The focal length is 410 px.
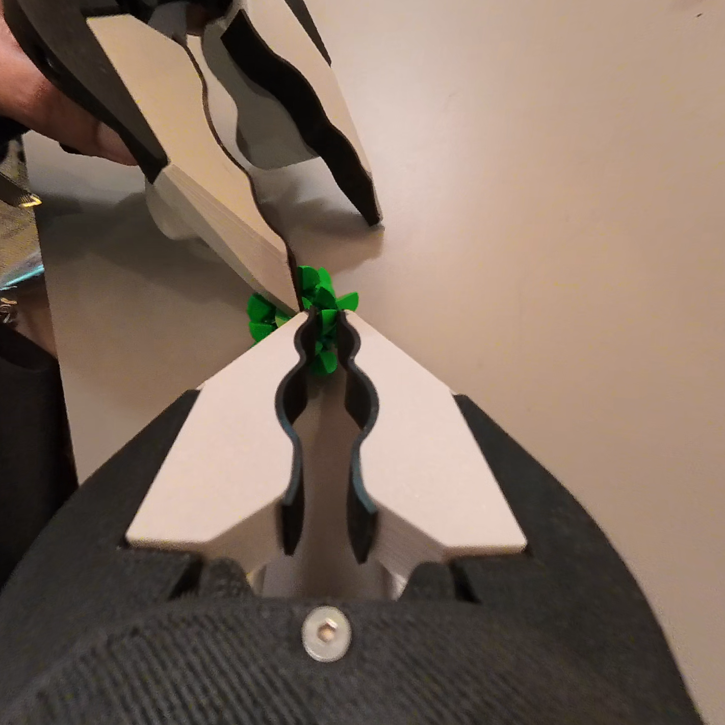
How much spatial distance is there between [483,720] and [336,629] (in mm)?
18

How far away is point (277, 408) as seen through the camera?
0.291 feet

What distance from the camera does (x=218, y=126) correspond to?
23.2cm

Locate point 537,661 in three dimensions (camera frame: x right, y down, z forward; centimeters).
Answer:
(2.0, 3.4, 5.1)

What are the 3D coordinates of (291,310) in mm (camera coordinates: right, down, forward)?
(-28, -20, 152)

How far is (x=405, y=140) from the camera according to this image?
208mm

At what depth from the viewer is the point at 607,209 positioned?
18.1 centimetres

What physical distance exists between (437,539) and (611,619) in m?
0.024

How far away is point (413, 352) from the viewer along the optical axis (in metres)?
0.178

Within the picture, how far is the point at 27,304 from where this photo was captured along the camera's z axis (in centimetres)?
26.1

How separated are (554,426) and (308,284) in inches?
4.22

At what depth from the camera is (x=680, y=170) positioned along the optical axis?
180mm

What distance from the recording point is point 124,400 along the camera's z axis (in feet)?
0.639

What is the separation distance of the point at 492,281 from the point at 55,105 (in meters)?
0.178

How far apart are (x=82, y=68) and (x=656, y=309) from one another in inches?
8.10

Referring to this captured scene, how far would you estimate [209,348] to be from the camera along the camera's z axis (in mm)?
195

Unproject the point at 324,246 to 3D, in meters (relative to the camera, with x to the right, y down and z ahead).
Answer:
(-0.021, -0.058, 0.199)
